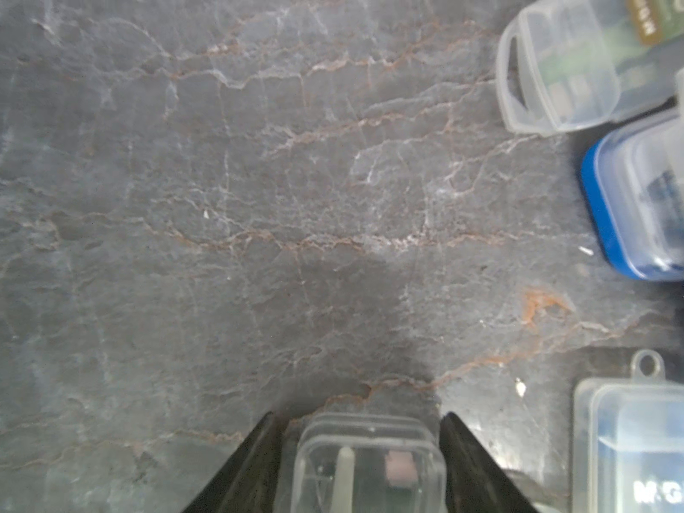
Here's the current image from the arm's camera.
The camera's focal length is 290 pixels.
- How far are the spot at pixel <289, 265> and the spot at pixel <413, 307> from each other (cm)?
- 4.5 cm.
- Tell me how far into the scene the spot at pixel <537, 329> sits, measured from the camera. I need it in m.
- 0.098 m.
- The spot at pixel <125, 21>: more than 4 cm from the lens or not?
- Yes.
